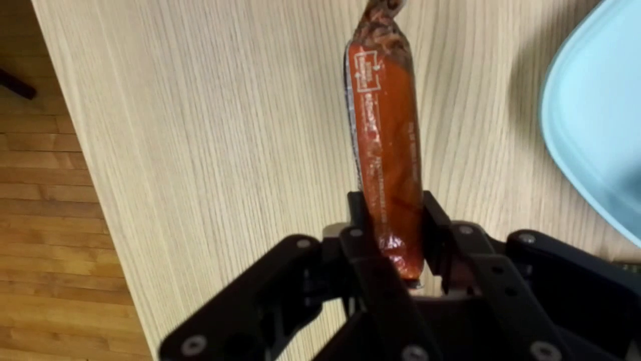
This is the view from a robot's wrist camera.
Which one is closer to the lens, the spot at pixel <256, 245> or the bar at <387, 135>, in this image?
bar at <387, 135>
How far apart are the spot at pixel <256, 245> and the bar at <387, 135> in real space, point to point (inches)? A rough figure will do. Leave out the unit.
8
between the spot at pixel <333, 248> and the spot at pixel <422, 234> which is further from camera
spot at pixel <422, 234>
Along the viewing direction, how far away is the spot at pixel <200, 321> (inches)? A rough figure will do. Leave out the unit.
3
